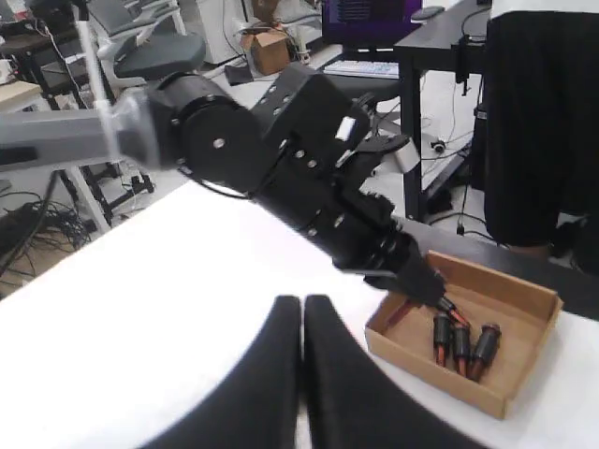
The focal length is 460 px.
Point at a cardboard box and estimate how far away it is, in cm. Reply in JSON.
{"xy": [267, 46], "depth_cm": 340.3}
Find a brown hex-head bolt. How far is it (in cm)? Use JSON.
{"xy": [488, 343], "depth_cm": 50.8}
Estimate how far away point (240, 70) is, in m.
3.632
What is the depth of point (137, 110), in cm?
31.4
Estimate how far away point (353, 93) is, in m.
2.039
